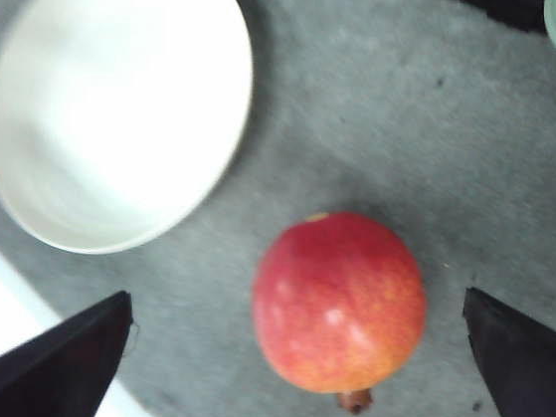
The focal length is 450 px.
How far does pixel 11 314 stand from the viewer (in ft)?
1.079

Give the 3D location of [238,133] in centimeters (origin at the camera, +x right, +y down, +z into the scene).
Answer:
(-2.3, -4.2, 25.6)

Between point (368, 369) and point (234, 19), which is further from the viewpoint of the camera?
point (234, 19)

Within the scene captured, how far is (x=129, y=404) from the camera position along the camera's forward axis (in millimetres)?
288

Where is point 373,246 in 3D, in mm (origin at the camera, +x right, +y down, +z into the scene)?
(41, 16, 190)

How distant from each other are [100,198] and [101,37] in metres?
0.116

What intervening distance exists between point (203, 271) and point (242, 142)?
3.26 inches

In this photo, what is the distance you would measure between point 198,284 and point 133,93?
0.448 ft

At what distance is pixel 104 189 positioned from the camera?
304mm

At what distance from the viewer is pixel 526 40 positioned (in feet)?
0.747

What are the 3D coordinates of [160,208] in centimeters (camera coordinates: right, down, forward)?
(-7.3, 0.0, 28.4)

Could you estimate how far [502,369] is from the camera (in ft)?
0.316

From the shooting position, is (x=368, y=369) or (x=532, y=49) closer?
(x=368, y=369)

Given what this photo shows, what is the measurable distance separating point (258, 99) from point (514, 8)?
0.484 ft

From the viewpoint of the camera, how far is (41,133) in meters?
0.322

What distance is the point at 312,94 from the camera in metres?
0.267

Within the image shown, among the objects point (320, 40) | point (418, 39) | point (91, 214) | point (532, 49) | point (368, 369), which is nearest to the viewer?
point (368, 369)

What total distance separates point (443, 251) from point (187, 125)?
0.172 metres

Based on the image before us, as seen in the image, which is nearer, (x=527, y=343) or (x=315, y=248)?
(x=527, y=343)

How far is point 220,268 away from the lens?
0.276 m

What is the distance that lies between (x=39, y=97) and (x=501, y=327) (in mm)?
331

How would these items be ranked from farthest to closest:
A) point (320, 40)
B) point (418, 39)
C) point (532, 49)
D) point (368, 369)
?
point (320, 40), point (418, 39), point (532, 49), point (368, 369)

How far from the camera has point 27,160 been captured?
12.54 inches
